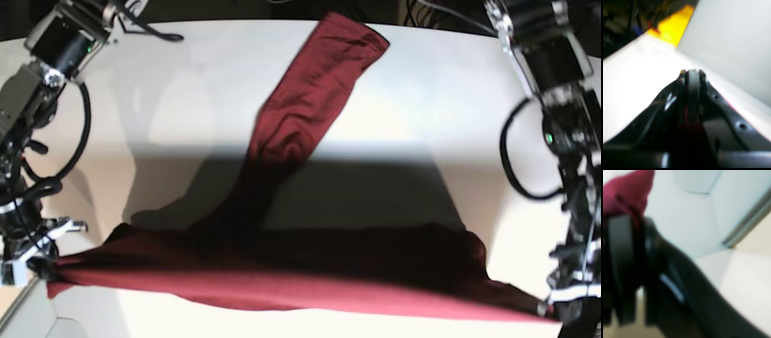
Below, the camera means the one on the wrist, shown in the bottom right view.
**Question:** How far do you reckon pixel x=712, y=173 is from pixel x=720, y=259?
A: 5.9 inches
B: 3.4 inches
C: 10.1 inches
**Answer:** A

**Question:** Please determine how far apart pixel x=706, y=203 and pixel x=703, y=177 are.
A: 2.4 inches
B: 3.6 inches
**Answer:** A

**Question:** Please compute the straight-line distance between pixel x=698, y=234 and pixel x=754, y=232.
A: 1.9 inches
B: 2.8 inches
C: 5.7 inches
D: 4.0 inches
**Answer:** D

